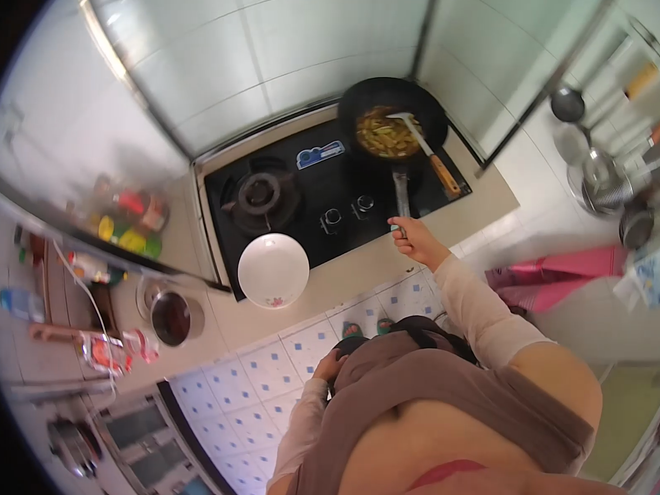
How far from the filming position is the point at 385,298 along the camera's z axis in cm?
128.2

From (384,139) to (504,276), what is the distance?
0.70m

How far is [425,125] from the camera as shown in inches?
53.16

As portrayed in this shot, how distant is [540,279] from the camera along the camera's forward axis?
0.61 metres

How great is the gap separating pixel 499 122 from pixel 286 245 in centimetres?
72.1

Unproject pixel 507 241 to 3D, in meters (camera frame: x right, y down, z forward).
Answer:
(0.660, -0.023, 0.799)

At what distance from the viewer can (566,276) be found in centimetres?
50.8

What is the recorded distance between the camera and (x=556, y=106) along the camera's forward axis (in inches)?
13.50

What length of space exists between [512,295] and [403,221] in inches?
22.41

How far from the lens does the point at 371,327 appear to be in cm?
136.3

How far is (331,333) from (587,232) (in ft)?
4.18

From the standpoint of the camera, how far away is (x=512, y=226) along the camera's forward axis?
73.8 cm

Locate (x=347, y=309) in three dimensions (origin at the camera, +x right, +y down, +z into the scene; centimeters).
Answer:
(9.3, 33.8, 136.7)

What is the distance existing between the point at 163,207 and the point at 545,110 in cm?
107.1

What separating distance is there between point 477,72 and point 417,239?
0.60 m

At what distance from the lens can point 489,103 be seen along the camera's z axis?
59.4 cm

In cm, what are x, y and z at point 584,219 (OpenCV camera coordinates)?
(67.3, -7.5, 42.6)

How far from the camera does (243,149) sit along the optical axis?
0.72m
